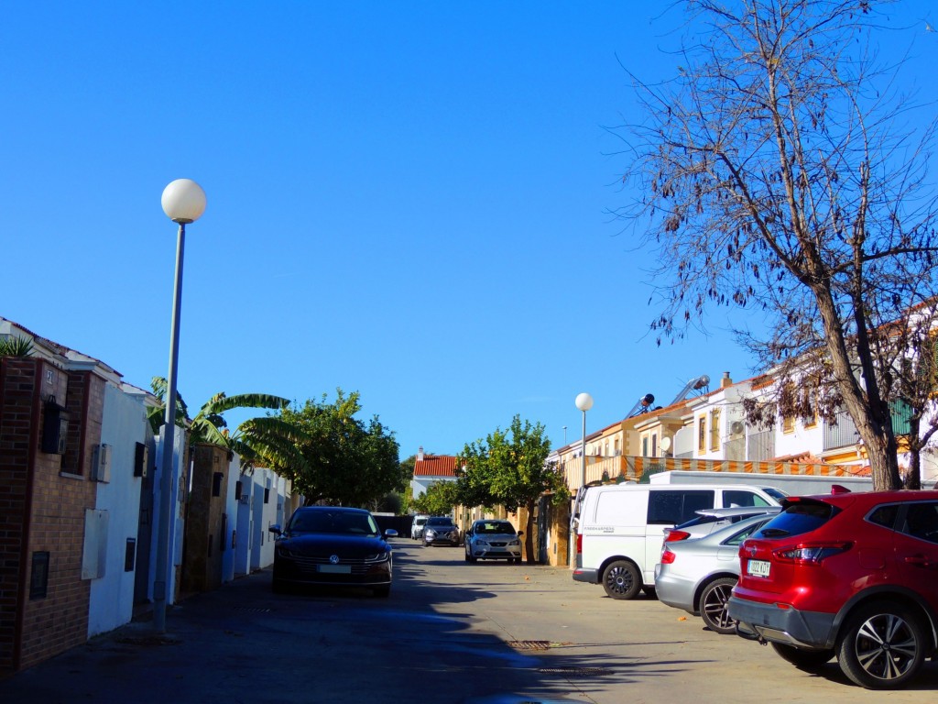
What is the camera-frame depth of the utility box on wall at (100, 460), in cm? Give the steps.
Edges: (103, 443), (100, 482)
True span across the line of sight ≈ 39.4 cm
Apparent span = √((103 − 100)² + (482 − 443)²) = 39 px
Focal length ≈ 1050 px
Distance from the camera = focal length × true span ÷ apparent span = 1050 × 39.4 ÷ 39 = 1060.8 cm
